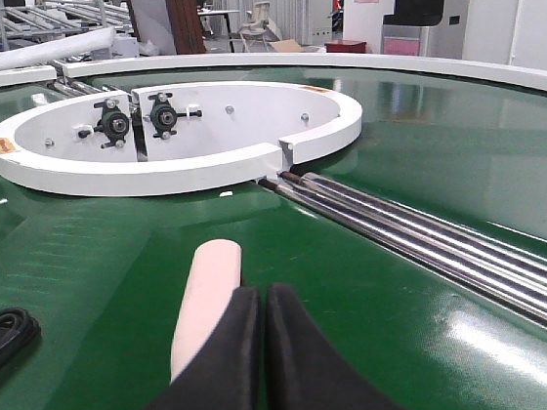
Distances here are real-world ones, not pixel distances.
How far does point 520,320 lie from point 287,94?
2.606 feet

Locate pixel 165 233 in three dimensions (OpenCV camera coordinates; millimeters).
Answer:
(-120, 32, 533)

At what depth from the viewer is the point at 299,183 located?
2.185 feet

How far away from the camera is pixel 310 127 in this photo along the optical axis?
1.062m

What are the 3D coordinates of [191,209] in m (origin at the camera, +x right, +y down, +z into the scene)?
(-0.100, 0.005, 0.589)

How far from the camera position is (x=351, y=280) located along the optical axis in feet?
1.450

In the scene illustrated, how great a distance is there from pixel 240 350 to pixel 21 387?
319 millimetres

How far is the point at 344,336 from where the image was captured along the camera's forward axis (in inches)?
14.72

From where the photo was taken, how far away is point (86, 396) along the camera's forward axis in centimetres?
32.6

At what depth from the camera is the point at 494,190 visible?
0.629 meters

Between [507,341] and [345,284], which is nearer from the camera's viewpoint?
[507,341]

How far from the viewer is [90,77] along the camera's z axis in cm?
150.1

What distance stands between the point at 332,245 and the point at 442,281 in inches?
4.46

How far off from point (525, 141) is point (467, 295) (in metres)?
0.497

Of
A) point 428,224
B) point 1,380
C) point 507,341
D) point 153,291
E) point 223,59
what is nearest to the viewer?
point 1,380

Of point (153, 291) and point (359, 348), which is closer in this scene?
point (359, 348)

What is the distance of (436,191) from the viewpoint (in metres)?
0.632

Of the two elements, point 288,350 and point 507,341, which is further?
point 507,341

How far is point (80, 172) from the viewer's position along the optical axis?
61.0 centimetres

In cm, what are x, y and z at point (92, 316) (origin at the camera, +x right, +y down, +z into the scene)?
(-15.2, 9.4, 40.3)

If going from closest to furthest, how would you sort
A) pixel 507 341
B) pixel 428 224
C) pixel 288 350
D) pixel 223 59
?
pixel 288 350 → pixel 507 341 → pixel 428 224 → pixel 223 59

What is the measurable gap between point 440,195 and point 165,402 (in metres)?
0.595

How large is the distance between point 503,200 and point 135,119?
78.6 centimetres
